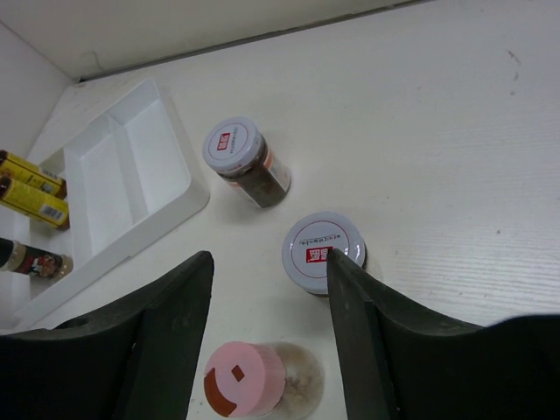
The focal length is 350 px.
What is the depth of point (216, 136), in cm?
34.9
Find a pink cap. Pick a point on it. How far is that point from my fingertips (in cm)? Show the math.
Where the fingertips would meet: at (269, 257), depth: about 14.9 cm
Pink cap: at (243, 374), depth: about 22.2 cm
Forward = object depth - fingertip depth = 22.2 - 14.9 = 7.3 cm
Right of the fingertips: about -1.9 cm
Down from the fingertips: about 8.5 cm
Total distance = sqrt(forward^2 + right^2 + down^2) = sqrt(7.3^2 + (-1.9)^2 + 8.5^2) = 11.4 cm
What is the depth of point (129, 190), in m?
0.493
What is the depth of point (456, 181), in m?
0.329
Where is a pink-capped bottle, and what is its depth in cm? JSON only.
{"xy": [271, 381], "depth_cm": 22.1}
